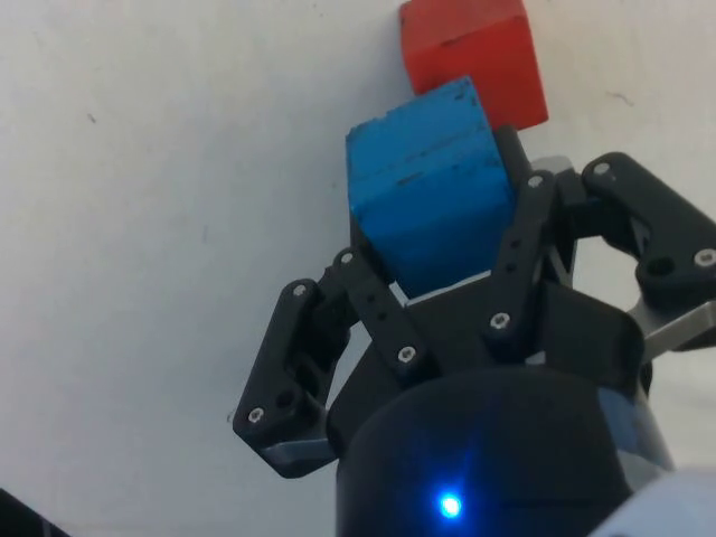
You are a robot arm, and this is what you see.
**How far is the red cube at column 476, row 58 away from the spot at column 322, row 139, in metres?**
0.104

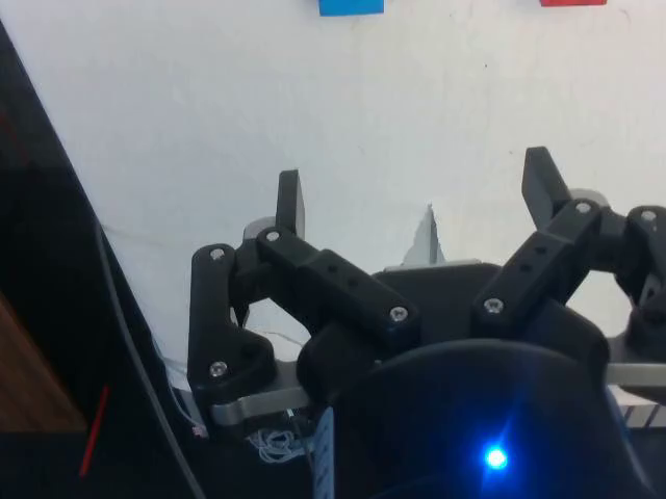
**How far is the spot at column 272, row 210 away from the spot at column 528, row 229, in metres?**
0.290

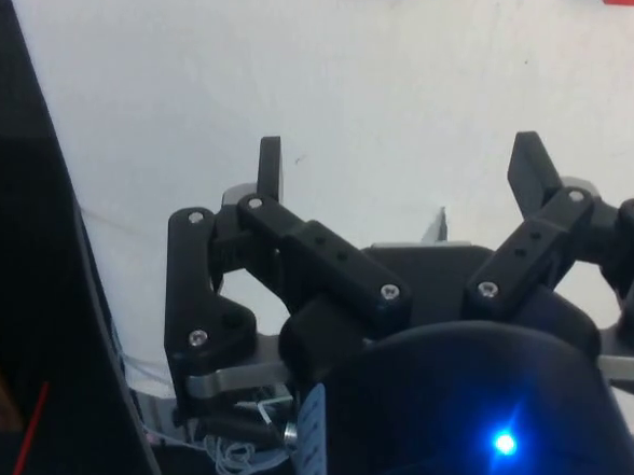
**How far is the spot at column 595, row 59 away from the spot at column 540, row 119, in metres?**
0.067

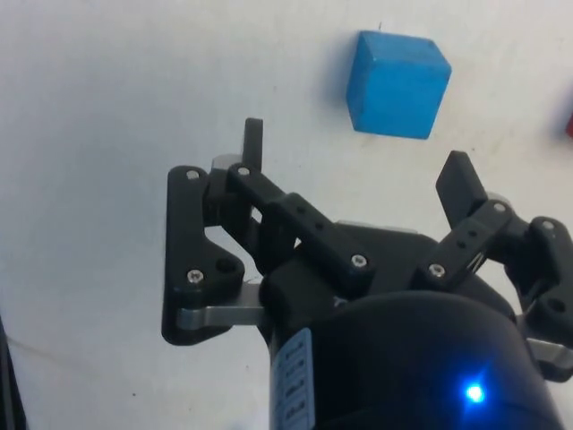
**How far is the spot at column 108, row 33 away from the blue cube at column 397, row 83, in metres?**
0.189

